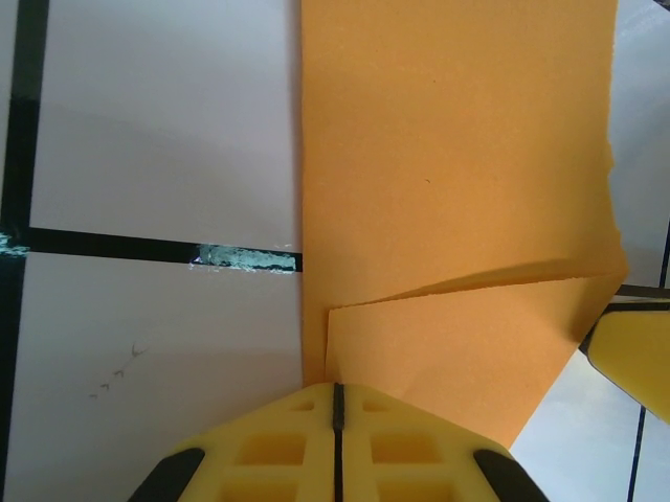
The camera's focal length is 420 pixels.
To bring the tool in line with the paper at x=456, y=157, nudge it right.
Depth-wise, along the approach, the paper at x=456, y=157 lies in front of the fingers by 1.3 inches.
